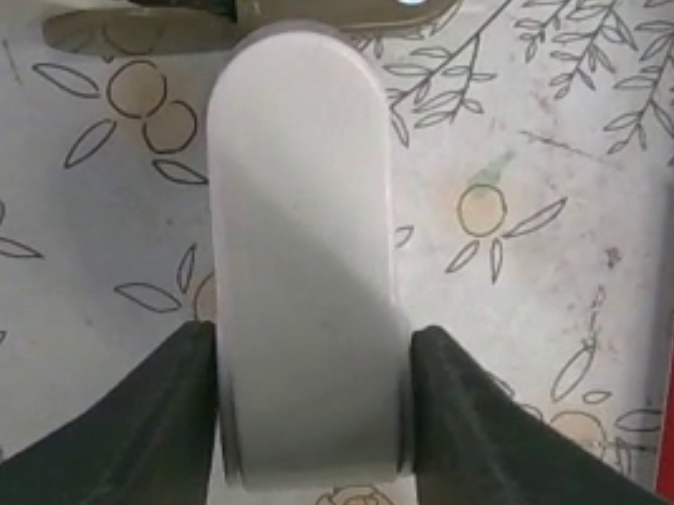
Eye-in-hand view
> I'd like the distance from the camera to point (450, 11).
About 15.8 cm from the camera.
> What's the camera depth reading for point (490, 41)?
It's about 15.9 cm away.
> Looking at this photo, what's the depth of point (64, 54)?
15.4 cm from the camera.
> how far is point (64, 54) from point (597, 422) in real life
Around 10.4 cm, point to point.
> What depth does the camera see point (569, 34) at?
That's 16.0 cm.
